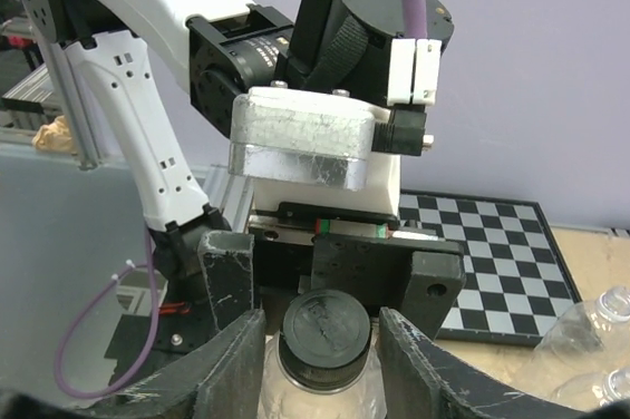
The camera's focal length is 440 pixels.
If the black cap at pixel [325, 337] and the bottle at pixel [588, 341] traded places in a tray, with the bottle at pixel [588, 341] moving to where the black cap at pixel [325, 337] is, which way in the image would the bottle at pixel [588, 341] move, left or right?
Left
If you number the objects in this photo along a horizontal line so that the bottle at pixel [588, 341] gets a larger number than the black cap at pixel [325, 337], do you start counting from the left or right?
Left
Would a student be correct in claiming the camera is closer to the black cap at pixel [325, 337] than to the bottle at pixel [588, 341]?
Yes
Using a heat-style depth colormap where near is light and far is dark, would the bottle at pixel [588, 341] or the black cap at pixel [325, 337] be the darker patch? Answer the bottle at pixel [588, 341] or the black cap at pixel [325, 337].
The bottle
